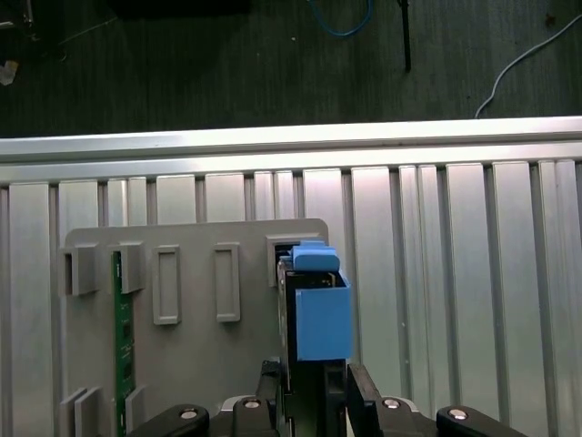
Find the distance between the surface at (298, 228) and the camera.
283 mm

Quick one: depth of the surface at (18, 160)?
285 mm

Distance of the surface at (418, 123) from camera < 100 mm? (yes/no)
no

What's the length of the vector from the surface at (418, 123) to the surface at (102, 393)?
327 mm

